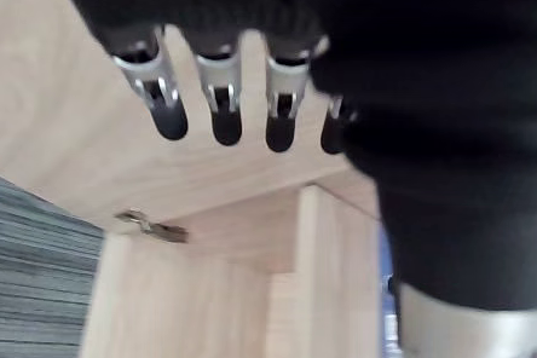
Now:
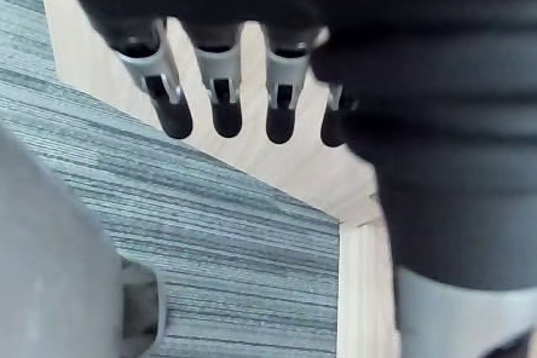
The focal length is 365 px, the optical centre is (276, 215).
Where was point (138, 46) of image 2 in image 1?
on the gripper
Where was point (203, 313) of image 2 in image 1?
out of view
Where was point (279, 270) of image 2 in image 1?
[30, 269]
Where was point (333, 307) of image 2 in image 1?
[85, 305]
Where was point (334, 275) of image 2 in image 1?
[92, 275]
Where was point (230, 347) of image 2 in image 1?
out of view
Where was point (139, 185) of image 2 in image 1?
out of view
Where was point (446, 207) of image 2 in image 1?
on the gripper
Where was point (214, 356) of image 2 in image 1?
out of view
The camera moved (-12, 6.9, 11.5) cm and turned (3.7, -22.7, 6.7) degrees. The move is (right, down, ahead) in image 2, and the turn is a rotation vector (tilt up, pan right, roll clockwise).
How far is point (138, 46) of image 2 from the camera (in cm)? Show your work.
Match in image 1: it moves with the camera, so can't triangulate
Estimated depth ≈ 9.9 cm
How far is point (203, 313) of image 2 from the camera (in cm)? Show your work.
Match in image 1: out of view, so can't triangulate
Estimated depth ≈ 46.4 cm
